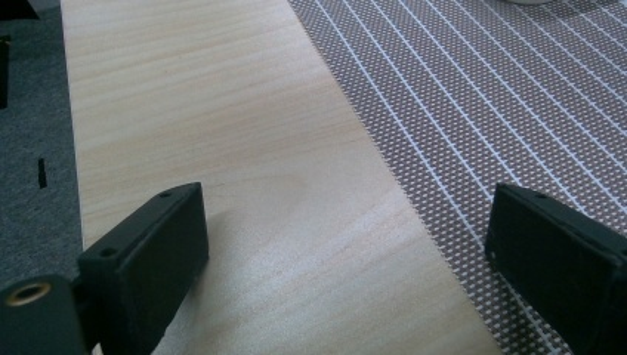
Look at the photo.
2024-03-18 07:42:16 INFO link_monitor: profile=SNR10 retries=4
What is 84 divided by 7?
84 divided by 7 is 12.
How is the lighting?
The light is soft and fairly dim, with a pale sheen on the wood.
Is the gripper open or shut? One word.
Open
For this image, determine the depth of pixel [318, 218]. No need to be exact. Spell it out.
one hundred five millimetres
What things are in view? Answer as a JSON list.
["wooden tabletop", "striped woven mat", "black gripper fingers", "grey floor"]
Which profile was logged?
The logged profile was SNR10.
